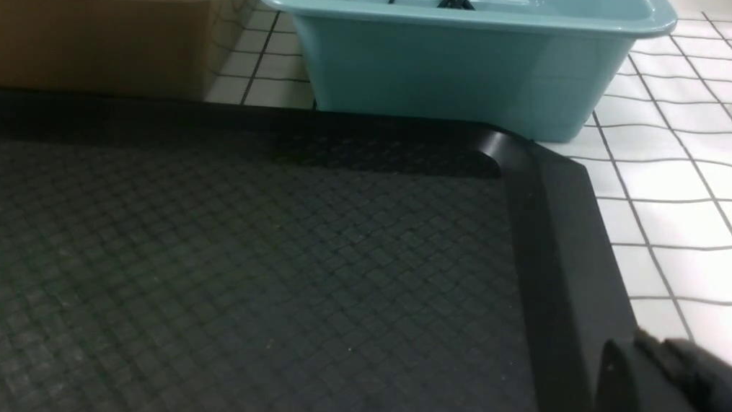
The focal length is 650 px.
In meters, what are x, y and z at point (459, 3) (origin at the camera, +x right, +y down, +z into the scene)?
(0.083, -0.180, 0.584)

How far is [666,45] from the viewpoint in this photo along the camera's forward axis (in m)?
0.539

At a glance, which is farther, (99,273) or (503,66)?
(503,66)

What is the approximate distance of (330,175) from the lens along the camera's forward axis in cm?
38.0

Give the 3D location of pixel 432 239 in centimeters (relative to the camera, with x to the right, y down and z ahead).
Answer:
(3.4, 1.8, 33.6)

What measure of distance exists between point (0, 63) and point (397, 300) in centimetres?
29.2

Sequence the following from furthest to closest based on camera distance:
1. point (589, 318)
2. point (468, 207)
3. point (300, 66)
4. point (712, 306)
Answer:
point (300, 66) > point (468, 207) > point (712, 306) > point (589, 318)

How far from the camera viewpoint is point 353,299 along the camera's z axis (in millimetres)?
302

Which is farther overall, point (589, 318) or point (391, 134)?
point (391, 134)

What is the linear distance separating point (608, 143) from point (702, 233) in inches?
3.67

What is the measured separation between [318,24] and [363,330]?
0.173m

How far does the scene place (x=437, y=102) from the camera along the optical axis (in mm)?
407

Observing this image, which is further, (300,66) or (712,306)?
(300,66)

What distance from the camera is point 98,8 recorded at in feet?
1.234

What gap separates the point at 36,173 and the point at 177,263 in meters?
0.117

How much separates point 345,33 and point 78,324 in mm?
199

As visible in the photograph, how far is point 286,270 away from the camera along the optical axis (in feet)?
1.040

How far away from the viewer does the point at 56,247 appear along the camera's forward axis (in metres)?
0.329

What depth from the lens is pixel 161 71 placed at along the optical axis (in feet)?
1.358

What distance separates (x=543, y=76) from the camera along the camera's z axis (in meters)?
0.374

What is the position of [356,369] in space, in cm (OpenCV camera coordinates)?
(-0.4, 6.8, 27.1)

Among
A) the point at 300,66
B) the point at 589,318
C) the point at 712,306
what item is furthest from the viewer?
the point at 300,66

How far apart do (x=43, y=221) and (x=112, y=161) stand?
2.30 inches
